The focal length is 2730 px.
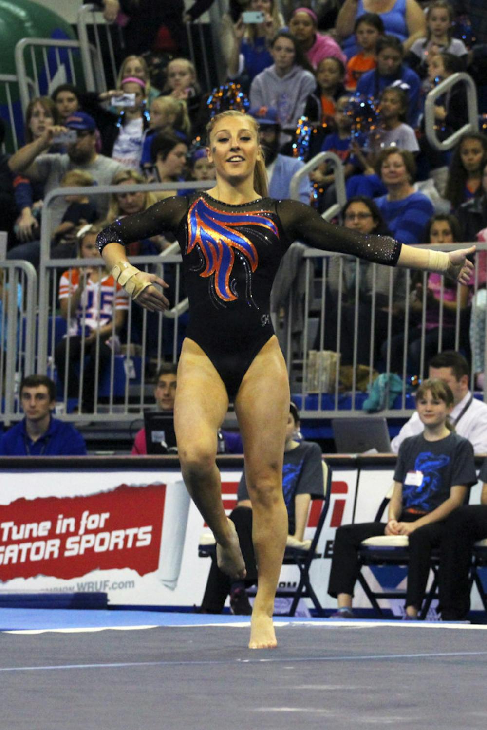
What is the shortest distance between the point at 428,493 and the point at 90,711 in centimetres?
959

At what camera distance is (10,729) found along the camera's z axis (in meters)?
5.51

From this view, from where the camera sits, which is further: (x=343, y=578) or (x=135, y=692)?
(x=343, y=578)

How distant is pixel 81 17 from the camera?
29.5m

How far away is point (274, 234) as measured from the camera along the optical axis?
9.81 meters

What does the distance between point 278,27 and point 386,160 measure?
703 centimetres

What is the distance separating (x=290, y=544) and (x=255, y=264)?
6072 millimetres

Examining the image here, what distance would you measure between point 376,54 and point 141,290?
14.6 metres

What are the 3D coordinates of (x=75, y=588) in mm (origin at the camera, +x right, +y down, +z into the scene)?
(-1055, 1402, 17156)

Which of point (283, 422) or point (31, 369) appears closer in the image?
point (283, 422)

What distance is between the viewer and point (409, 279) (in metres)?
18.6

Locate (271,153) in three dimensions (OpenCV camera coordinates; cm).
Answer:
(22, -167, 2147)

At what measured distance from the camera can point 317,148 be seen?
24141mm

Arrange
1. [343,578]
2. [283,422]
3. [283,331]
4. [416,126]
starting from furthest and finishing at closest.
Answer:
[416,126], [283,331], [343,578], [283,422]

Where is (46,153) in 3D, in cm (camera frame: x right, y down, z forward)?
(-180, -193, 2487)

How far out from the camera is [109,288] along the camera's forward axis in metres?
19.6

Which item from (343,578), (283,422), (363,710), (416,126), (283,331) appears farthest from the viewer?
(416,126)

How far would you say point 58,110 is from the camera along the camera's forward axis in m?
25.5

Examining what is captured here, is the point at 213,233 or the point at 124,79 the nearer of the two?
the point at 213,233

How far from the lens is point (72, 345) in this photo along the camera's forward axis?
64.0 ft

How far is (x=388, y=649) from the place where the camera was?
9.52m

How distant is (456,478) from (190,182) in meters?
4.41

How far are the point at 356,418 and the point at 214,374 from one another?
26.8 ft
